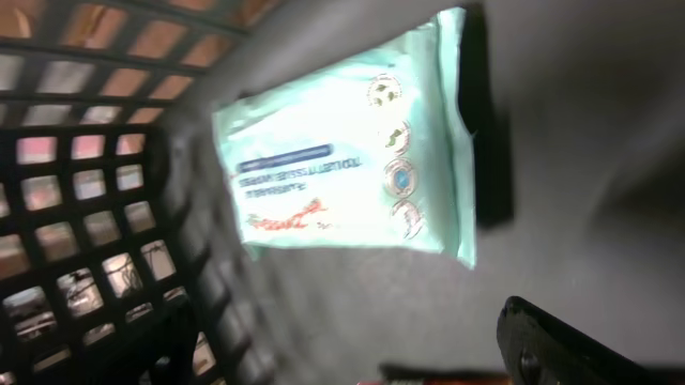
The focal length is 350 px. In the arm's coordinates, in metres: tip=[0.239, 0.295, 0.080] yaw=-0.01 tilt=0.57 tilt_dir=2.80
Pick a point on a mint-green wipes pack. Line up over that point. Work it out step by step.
Mint-green wipes pack: pixel (346, 150)
Spot straight below the gripper: (417, 241)
Error right in the picture ≈ -0.024 m
Error up in the picture ≈ 0.038 m
Picture right, in the arm's axes = (cos(yaw), sin(yaw)) = (cos(-0.01), sin(-0.01)) = (1.000, -0.010)
Picture up, in the arm's axes = (-sin(yaw), cos(yaw)) = (0.010, 1.000)
Move = error right × picture right + error up × picture up = -0.024 × (1.000, -0.010) + 0.038 × (0.010, 1.000) = (-0.024, 0.038) m
New position = tip + move = (0.239, 0.295) + (-0.024, 0.038) = (0.215, 0.333) m
Distance to move = √((-0.024)² + 0.038²) = 0.045 m
Lined up before the move (within 0.02 m)? 0.045 ≥ 0.02, so no
